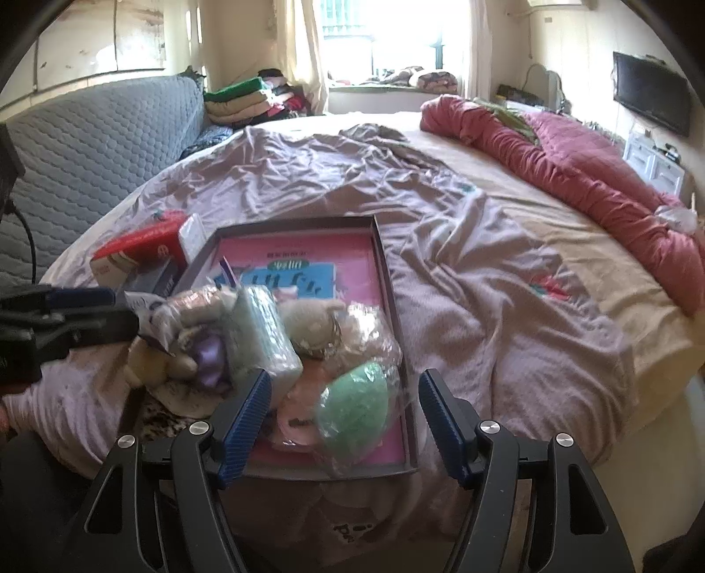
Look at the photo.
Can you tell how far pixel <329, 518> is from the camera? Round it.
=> From the lens, pixel <329, 518> is about 0.15 m away.
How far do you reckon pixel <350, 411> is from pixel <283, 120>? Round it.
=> Measured point to point, pixel <350, 411> and pixel <283, 120> are 1.83 m apart.
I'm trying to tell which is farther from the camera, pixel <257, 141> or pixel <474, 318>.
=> Between pixel <257, 141> and pixel <474, 318>, the greater distance from the camera belongs to pixel <257, 141>.
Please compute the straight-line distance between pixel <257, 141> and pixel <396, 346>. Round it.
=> The distance from pixel <257, 141> to pixel <396, 346> is 0.80 m.
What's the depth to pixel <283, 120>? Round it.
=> Pixel <283, 120> lies at roughly 1.43 m from the camera.
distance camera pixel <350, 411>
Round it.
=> From where the picture was taken, pixel <350, 411> is about 0.14 m away.
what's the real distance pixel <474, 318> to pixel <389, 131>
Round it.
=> From pixel <474, 318> to pixel <389, 131> it is 0.85 m.
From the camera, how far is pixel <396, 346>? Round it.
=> The camera sees pixel <396, 346> at a depth of 0.20 m.
